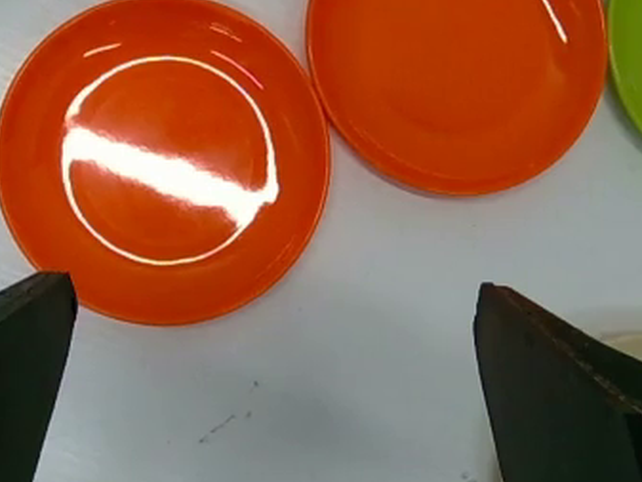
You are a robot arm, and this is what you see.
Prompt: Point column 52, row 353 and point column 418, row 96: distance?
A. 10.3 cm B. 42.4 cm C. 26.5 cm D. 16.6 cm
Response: C. 26.5 cm

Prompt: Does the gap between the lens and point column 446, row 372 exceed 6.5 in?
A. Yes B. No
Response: A. Yes

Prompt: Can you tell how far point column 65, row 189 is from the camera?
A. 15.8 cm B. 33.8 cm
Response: B. 33.8 cm

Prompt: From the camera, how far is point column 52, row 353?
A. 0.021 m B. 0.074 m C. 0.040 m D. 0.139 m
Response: D. 0.139 m

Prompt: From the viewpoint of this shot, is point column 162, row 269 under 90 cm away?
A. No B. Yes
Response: B. Yes

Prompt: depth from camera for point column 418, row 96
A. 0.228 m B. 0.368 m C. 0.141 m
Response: B. 0.368 m

